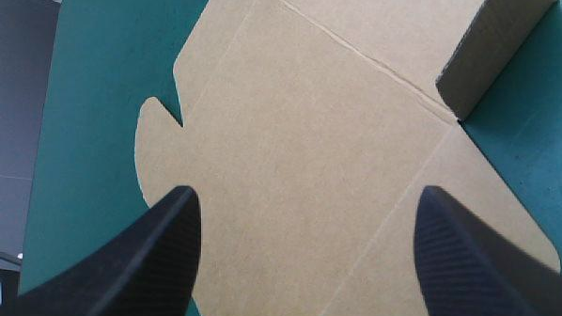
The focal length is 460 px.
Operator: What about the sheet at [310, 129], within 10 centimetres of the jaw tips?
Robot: no
